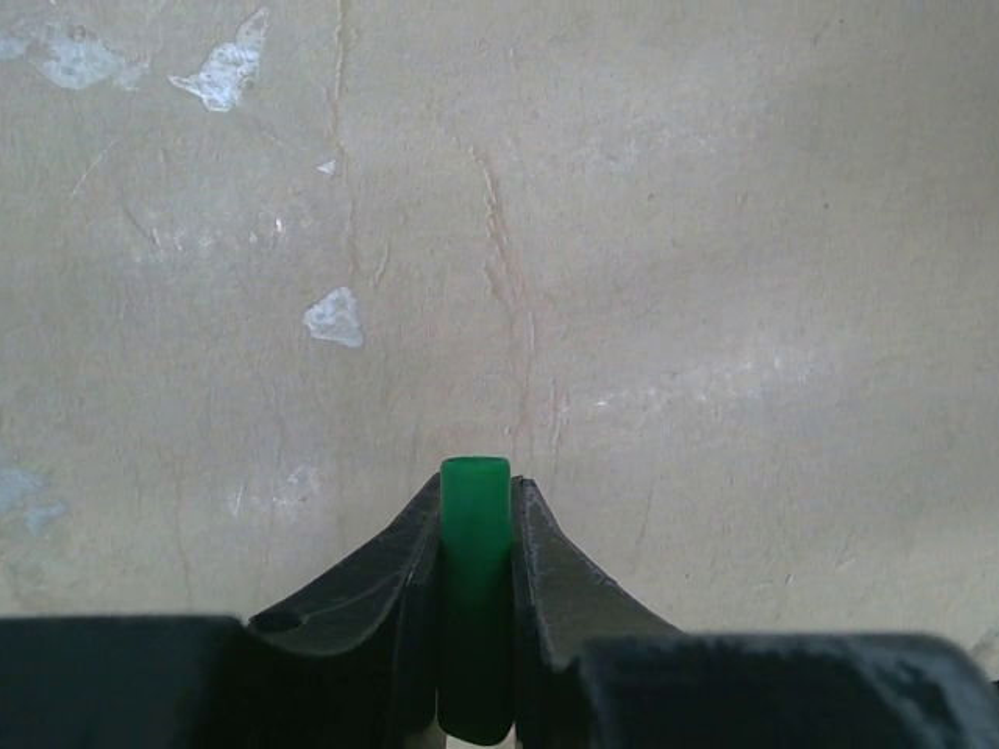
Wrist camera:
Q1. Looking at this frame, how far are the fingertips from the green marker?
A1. 4.7 centimetres

